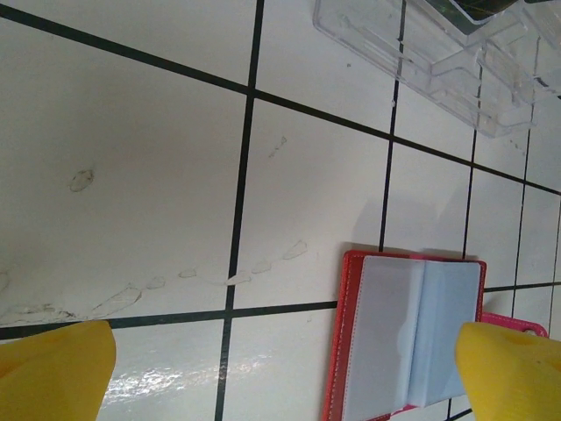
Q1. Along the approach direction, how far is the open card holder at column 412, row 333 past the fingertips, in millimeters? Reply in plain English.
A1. The along-axis distance from the fingertips to the open card holder at column 412, row 333 works out to 93 millimeters.

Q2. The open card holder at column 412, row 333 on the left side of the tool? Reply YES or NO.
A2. NO

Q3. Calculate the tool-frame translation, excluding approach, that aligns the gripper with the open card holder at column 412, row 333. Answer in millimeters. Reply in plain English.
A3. The sideways and vertical offset from the gripper's axis to the open card holder at column 412, row 333 is 82 millimeters right and 93 millimeters down.

